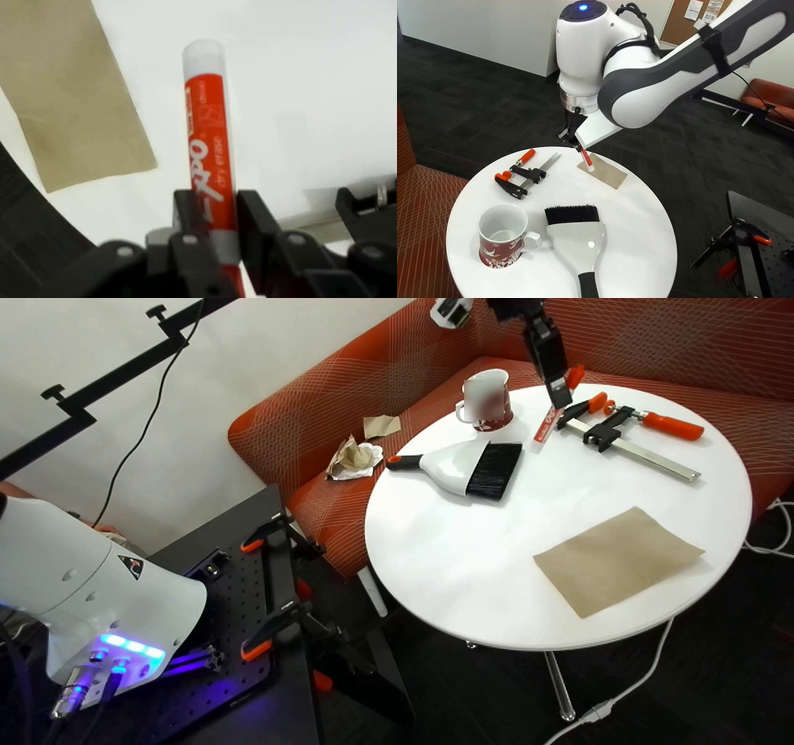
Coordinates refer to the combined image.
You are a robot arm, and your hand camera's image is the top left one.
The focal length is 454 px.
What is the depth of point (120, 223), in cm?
38.3
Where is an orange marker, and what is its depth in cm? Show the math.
Pixel: (210, 138)
Edge pixels: (190, 175), (232, 171)
Apparent size = √((232 - 190)² + (175 - 171)²) = 42 px
Actual size ≈ 1.5 cm
Distance from the camera = focal length × actual size / apparent size = 454 × 1.5 / 42 = 16.2 cm
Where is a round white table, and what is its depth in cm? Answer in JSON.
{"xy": [284, 88], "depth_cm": 28.3}
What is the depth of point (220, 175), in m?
0.16
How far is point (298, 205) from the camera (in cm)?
31.8
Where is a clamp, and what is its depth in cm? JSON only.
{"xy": [388, 218], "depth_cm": 27.6}
